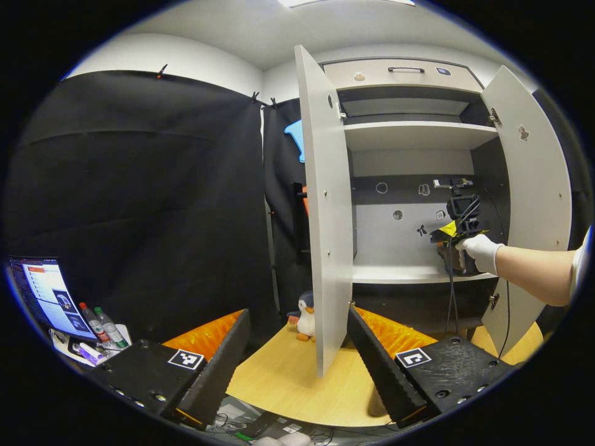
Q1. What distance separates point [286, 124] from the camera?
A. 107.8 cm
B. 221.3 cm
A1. A. 107.8 cm

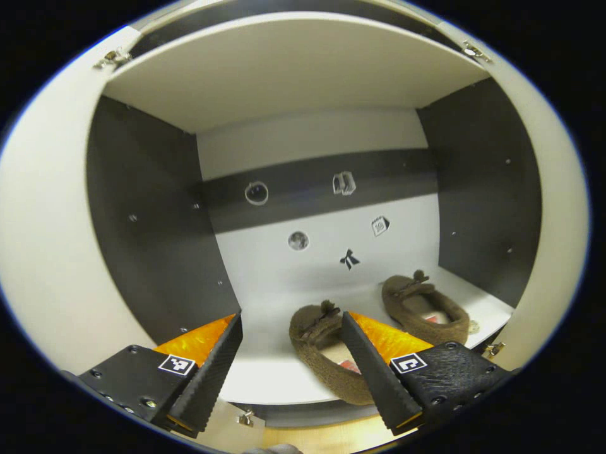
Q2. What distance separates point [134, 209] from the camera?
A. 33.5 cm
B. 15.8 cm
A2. B. 15.8 cm

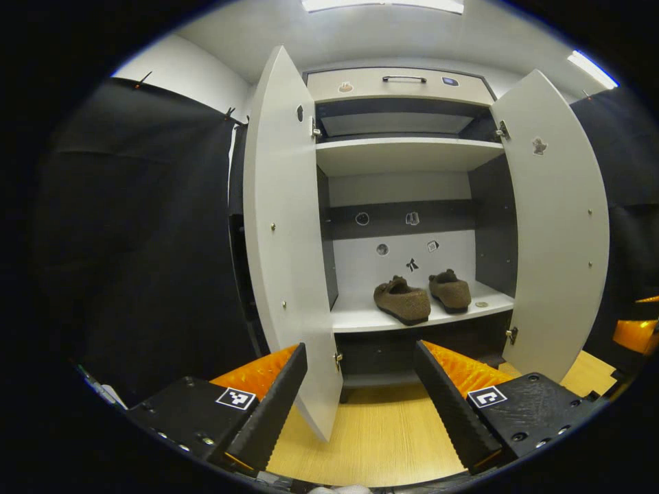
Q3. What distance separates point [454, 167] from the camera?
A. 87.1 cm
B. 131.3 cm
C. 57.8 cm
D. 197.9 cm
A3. C. 57.8 cm

